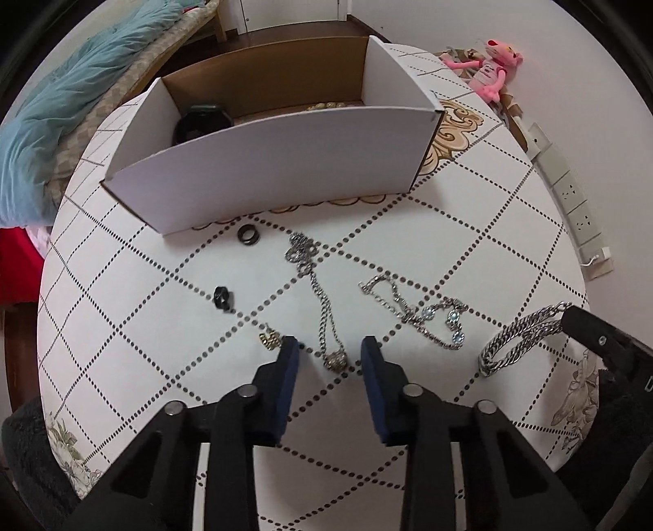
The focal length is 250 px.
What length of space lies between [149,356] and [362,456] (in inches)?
5.52

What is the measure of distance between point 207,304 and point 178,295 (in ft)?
0.077

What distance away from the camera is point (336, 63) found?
0.482 feet

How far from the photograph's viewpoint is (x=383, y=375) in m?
0.088

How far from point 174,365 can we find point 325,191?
139 mm

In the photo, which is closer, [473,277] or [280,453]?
[280,453]

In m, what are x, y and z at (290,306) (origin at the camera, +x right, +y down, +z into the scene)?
(-0.021, 0.016, 0.134)

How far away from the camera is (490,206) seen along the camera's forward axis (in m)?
0.155

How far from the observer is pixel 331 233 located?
0.483 ft

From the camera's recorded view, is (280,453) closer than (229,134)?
No

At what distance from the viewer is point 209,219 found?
0.146 m

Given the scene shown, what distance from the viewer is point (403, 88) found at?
112 mm

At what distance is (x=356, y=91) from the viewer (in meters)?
0.175

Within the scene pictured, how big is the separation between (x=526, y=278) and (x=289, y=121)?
177 mm

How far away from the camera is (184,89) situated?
0.446 ft

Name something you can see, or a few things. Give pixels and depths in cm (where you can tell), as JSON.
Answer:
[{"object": "crystal chain", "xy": [424, 314]}, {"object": "white cardboard box", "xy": [277, 163], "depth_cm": 11.2}, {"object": "silver chain necklace", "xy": [323, 301]}]

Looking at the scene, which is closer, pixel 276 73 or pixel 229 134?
pixel 229 134

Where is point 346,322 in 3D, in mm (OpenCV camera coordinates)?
(9, 24, 131)
